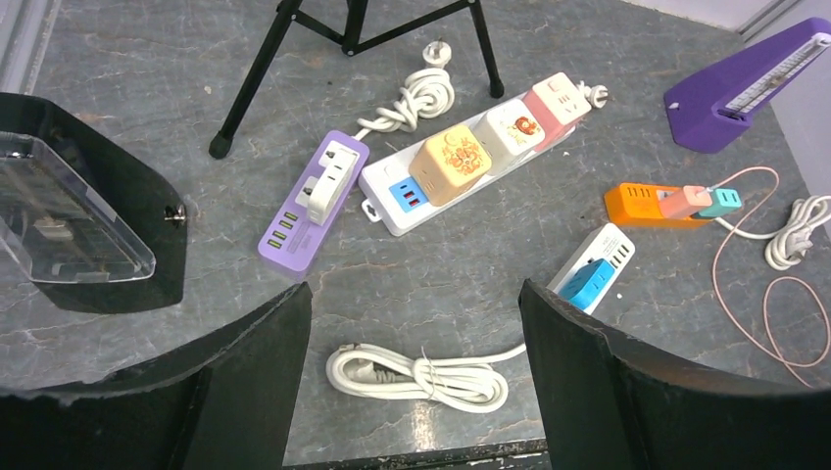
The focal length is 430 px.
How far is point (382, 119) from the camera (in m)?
0.480
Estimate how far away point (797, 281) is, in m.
0.639
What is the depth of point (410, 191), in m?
0.452
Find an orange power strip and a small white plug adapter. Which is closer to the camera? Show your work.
Orange power strip: pixel (633, 210), depth ≈ 54.2 cm
Small white plug adapter: pixel (330, 186), depth ≈ 36.4 cm
Compare the depths: 36.4 < 54.2
Closer: small white plug adapter
